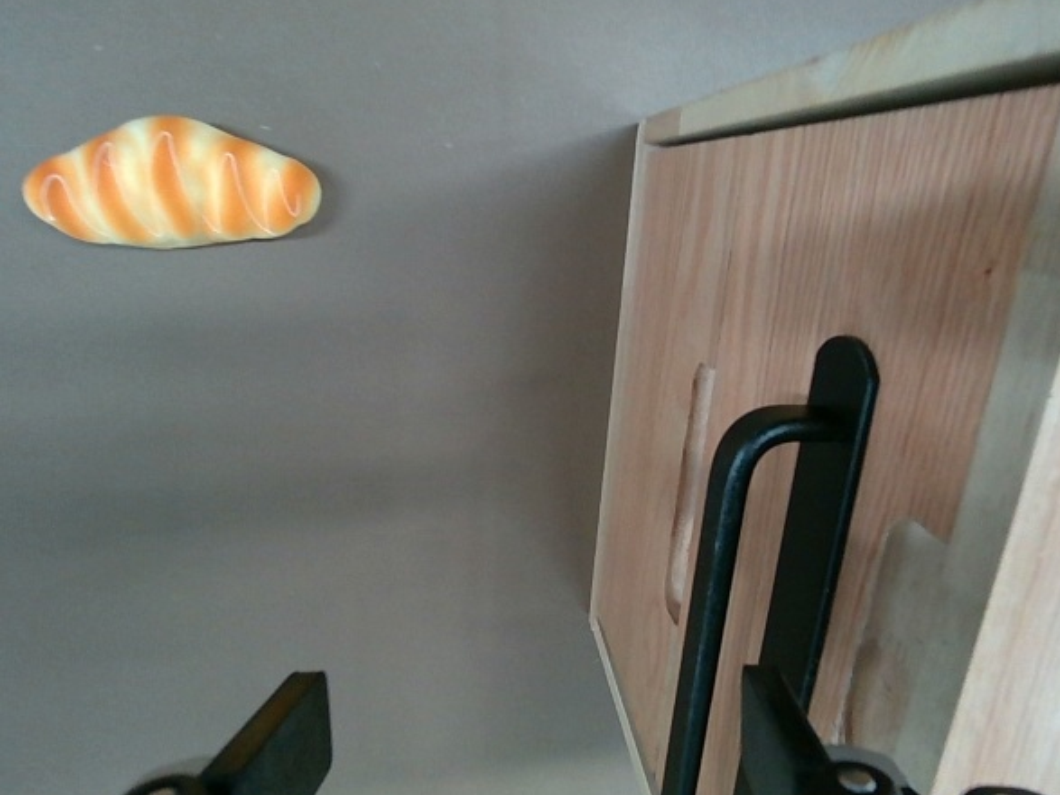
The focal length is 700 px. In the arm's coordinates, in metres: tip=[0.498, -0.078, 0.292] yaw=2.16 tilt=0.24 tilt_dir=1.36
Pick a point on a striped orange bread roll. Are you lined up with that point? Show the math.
Striped orange bread roll: at (174, 183)
Spot straight below the gripper: (479, 352)
Offset right in the picture ≈ -0.145 m
Offset up in the picture ≈ 0.102 m
Picture right, in the arm's axes = (cos(yaw), sin(yaw)) = (cos(2.16), sin(2.16)) = (-0.556, 0.831)
Picture up, in the arm's axes = (-sin(yaw), cos(yaw)) = (-0.831, -0.556)
Move = offset right × picture right + offset up × picture up = -0.145 × (-0.556, 0.831) + 0.102 × (-0.831, -0.556) = (-0.004, -0.177) m
Target = tip + move = (0.498, -0.078) + (-0.004, -0.177) = (0.494, -0.255) m
Length of the move = √((-0.004)² + (-0.177)²) = 0.177 m
Lined up (within 0.02 m)? 0.177 ≥ 0.02, so no
